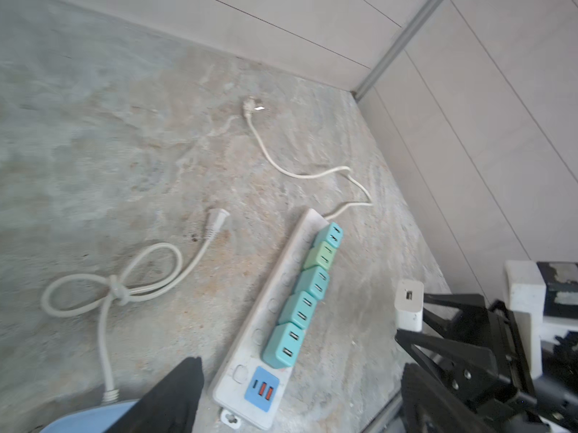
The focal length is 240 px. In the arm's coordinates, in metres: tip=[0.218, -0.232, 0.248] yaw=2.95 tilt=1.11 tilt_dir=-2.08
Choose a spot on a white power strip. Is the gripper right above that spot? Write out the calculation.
White power strip: pixel (231, 384)
Where the gripper would land: (188, 378)
Error right in the picture ≈ 0.041 m
Error up in the picture ≈ -0.005 m
Picture right, in the arm's axes = (cos(yaw), sin(yaw)) = (cos(2.95), sin(2.95)) = (-0.982, 0.190)
Picture up, in the arm's axes = (-sin(yaw), cos(yaw)) = (-0.190, -0.982)
Move = error right × picture right + error up × picture up = 0.041 × (-0.982, 0.190) + (-0.005) × (-0.190, -0.982) = (-0.039, 0.013) m
Target = tip + move = (0.218, -0.232) + (-0.039, 0.013) = (0.179, -0.219) m
Distance to move = √((-0.039)² + 0.013²) = 0.041 m
Lined up (within 0.02 m)? 0.041 ≥ 0.02, so no
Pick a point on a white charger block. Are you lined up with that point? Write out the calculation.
White charger block: pixel (409, 289)
Where the gripper would land: (188, 378)
Error right in the picture ≈ 0.182 m
Error up in the picture ≈ 0.077 m
Picture right, in the arm's axes = (cos(yaw), sin(yaw)) = (cos(2.95), sin(2.95)) = (-0.982, 0.190)
Picture up, in the arm's axes = (-sin(yaw), cos(yaw)) = (-0.190, -0.982)
Move = error right × picture right + error up × picture up = 0.182 × (-0.982, 0.190) + 0.077 × (-0.190, -0.982) = (-0.193, -0.041) m
Target = tip + move = (0.218, -0.232) + (-0.193, -0.041) = (0.025, -0.273) m
Distance to move = √((-0.193)² + (-0.041)²) = 0.197 m
Lined up (within 0.02 m)? 0.197 ≥ 0.02, so no
